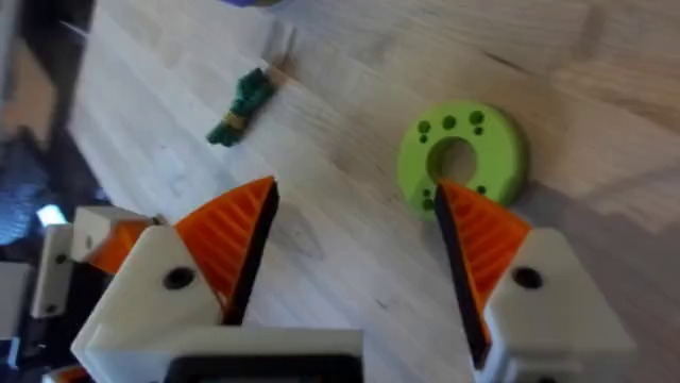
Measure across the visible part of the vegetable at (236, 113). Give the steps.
Actual span ~ 10.0 cm
Opposite edges: (215, 144), (266, 73)
Apparent span = sqrt((266 - 215)**2 + (144 - 73)**2) = 87 px
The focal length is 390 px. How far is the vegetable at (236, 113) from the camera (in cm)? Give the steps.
Distance = focal length * actual span / apparent span = 390 * 10.0 / 87 = 44.8 cm
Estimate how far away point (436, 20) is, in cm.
30.6
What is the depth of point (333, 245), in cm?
37.1
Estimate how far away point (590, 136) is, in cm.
24.1
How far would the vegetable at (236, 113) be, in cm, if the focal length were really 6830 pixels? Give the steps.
Distance = focal length * actual span / apparent span = 6830 * 10.0 / 87 = 785.1 cm
